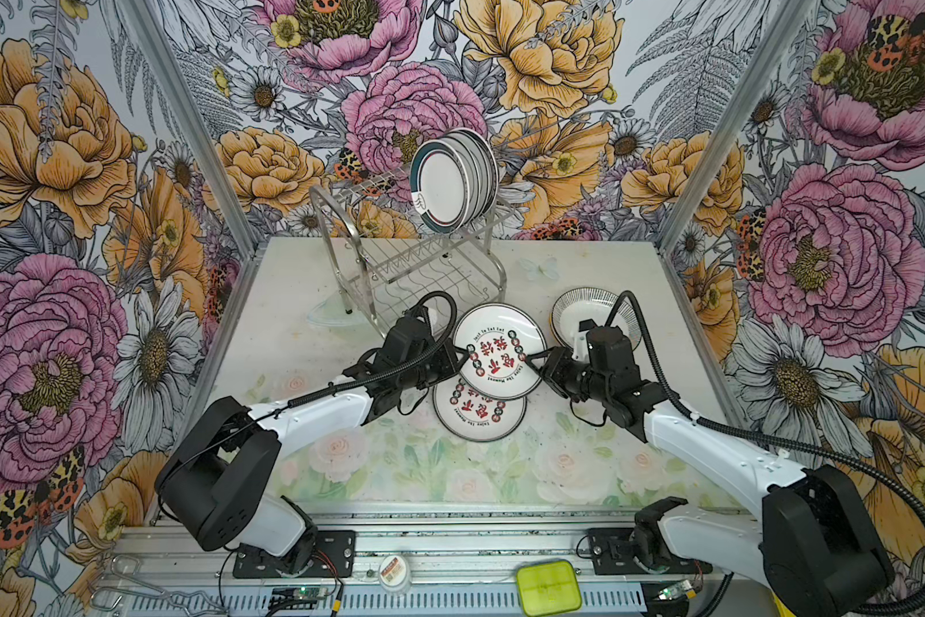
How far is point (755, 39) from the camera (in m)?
0.864
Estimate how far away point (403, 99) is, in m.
0.955
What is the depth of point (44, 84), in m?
0.623
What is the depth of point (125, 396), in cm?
78.7
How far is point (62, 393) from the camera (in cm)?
65.5
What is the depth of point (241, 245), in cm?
123.7
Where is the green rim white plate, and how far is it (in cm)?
(445, 188), 80.9 cm
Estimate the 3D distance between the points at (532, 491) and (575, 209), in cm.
72.9
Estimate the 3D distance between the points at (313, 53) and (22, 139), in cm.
50.4
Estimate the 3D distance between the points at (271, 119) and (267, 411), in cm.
73.7
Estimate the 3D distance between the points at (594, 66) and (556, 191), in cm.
31.7
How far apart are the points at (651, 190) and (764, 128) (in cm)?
28.1
